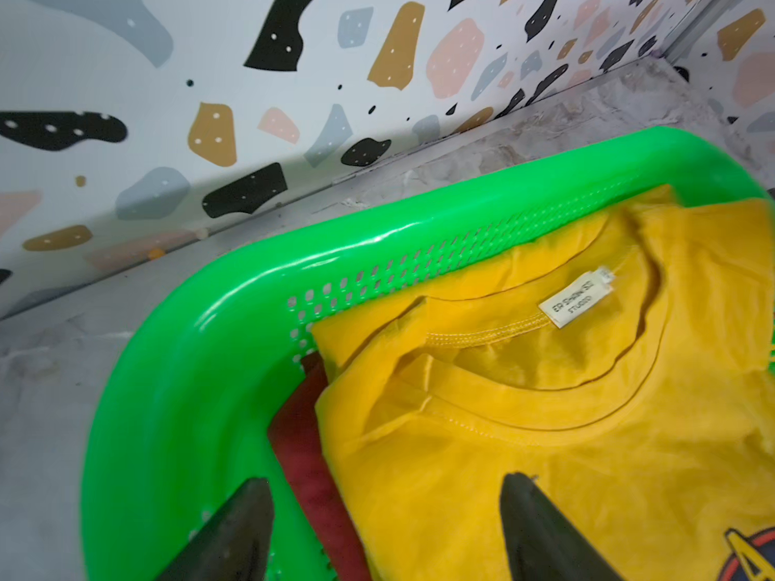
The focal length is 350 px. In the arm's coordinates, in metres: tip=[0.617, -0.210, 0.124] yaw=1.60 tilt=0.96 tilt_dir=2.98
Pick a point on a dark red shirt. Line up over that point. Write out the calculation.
Dark red shirt: pixel (305, 457)
Where the gripper would land: (354, 485)
Gap right in the image ~ -0.020 m
Gap up in the image ~ 0.011 m
Image right, in the arm's axes = (cos(yaw), sin(yaw)) = (cos(1.60), sin(1.60)) = (-0.029, 1.000)
Image up, in the arm's axes = (-sin(yaw), cos(yaw)) = (-1.000, -0.029)
Move = gap right * image right + gap up * image up = -0.020 * (-0.029, 1.000) + 0.011 * (-1.000, -0.029) = (-0.010, -0.020) m
Target = tip + move = (0.617, -0.210) + (-0.010, -0.020) = (0.607, -0.230) m
Length of the move = sqrt((-0.010)**2 + (-0.020)**2) = 0.022 m
Lined up before the move (within 0.02 m)? 0.022 >= 0.02, so no
